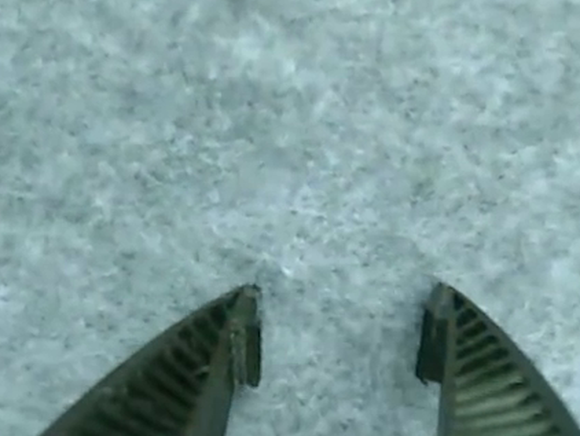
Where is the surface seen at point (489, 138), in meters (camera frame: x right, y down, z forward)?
(0.039, -0.015, 0.118)

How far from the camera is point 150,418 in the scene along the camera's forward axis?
88 mm

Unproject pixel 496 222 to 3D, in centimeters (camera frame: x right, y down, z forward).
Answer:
(4.1, 0.1, 12.1)

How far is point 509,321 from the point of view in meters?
0.12

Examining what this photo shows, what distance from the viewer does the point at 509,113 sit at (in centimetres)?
11.8

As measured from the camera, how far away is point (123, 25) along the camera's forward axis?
0.11m

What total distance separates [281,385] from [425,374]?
2.8 cm

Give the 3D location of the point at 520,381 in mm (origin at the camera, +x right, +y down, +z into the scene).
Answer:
(35, 25, 94)

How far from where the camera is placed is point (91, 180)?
11.3cm

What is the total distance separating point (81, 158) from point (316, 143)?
0.04 metres

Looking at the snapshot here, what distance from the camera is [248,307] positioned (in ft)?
0.35

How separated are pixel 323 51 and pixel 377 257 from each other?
4.0 cm

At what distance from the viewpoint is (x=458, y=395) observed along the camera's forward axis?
92 mm

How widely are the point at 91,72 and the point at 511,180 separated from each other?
0.08 meters

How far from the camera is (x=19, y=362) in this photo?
11.7cm

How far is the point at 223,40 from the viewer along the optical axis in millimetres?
111

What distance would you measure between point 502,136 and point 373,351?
1.92 inches
